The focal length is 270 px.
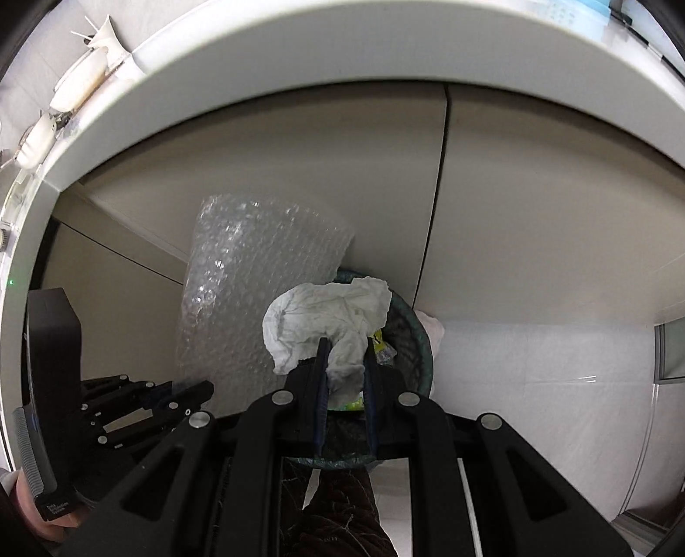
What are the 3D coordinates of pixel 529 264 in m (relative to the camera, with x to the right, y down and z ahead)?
(0.224, -0.017, 0.266)

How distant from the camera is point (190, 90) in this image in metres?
0.088

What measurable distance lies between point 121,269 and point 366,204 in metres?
0.361

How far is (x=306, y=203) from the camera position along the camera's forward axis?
22.1 centimetres

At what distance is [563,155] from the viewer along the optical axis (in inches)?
4.33

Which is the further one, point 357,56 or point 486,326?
point 486,326

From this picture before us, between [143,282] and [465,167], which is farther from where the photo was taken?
[143,282]

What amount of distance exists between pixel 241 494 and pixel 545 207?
24.2 centimetres

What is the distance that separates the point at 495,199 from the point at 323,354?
168mm

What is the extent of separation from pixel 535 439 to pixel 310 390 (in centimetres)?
95.8

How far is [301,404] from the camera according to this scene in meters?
0.077

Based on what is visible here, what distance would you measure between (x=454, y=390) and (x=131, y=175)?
0.865 meters

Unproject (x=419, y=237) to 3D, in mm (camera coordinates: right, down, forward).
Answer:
(76, -41, 255)

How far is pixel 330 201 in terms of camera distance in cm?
21.6

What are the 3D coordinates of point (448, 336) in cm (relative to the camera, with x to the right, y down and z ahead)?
(32.1, 17.4, 75.5)

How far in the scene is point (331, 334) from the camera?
121 mm

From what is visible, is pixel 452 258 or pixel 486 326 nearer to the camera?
pixel 452 258

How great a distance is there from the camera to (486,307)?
0.495m

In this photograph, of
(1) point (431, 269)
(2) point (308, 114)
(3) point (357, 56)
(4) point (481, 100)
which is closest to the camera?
(3) point (357, 56)

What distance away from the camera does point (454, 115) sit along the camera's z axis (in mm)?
114

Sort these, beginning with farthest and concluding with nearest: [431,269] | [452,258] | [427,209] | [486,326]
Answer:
1. [486,326]
2. [431,269]
3. [452,258]
4. [427,209]

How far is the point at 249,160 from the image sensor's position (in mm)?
170

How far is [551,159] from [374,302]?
0.144 meters
